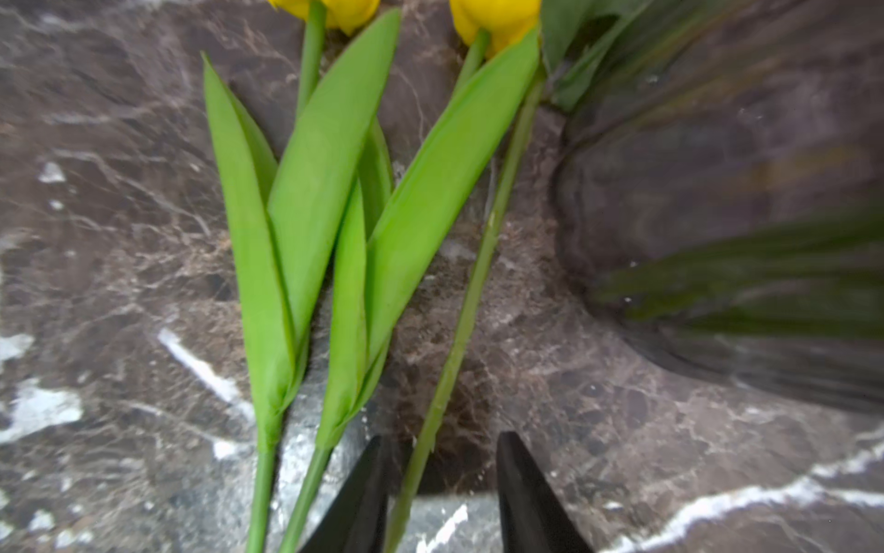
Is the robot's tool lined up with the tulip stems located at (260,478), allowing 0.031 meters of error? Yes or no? no
